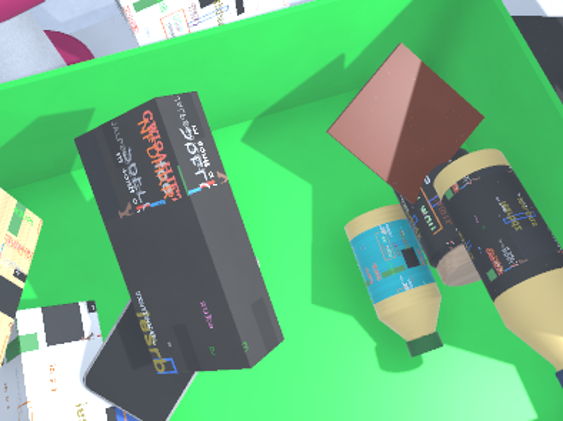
[INFO] the box near (179, 237) depth (millimetres): 346
[INFO] closer one (the bottle near (397, 276), the spot at pixel (263, 286)): spot at pixel (263, 286)
[INFO] range the spot at pixel (216, 326) to the box near (179, 237) (millimetres): 59
[INFO] depth diff the spot at pixel (296, 360) - the spot at pixel (216, 326) (millimetres): 170
